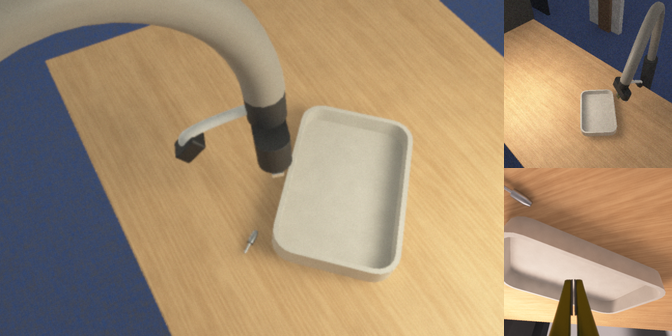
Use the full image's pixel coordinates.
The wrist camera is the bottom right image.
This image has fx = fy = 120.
[request] From where this photo was taken, how far away is the plug at <516, 195>? Tell me briefly.
[reply] 12.8cm from the camera.
[request] distance camera the tray at <557, 267>
Answer in a sentence.
[reply] That's 24.2cm.
[request] The plug at <516, 195> to the tray at <557, 267>, how far? Answer in a sentence.
[reply] It comes to 14.8cm.
[request] Find the depth of the spot at pixel <605, 218>. Tell me briefly.
[reply] Depth: 15.4cm.
[request] Does the spot at pixel <547, 201> lie farther from the camera than the spot at pixel <529, 312>?
[reply] no
[request] Which object has the greater depth, the spot at pixel <545, 189> or the spot at pixel <609, 259>? Answer in a sentence.
[reply] The spot at pixel <609, 259> is more distant.
